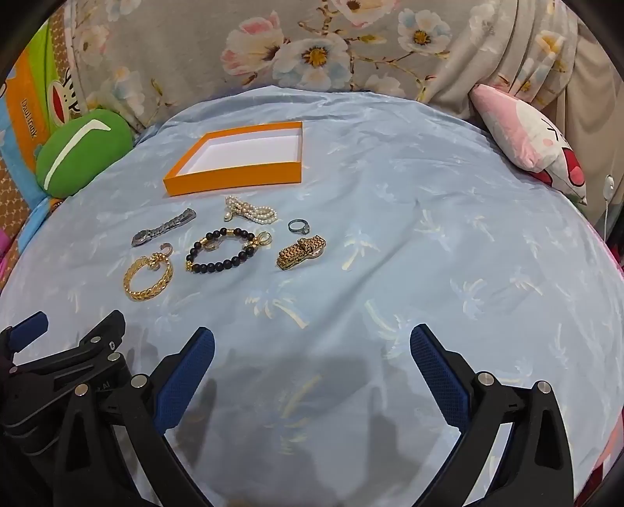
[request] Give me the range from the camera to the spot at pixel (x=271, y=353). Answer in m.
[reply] 0.157 m
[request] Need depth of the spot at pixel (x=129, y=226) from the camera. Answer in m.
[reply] 0.266 m
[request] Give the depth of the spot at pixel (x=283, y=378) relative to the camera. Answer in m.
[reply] 0.144 m
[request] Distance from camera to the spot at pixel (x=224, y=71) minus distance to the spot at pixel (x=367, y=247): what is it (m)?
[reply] 0.262 m
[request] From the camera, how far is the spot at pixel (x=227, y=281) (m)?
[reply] 0.202 m
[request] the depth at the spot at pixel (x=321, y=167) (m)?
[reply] 0.341 m
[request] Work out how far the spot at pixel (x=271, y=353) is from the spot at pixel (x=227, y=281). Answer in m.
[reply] 0.079 m
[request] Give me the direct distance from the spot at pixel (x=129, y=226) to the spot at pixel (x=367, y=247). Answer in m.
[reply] 0.315 m
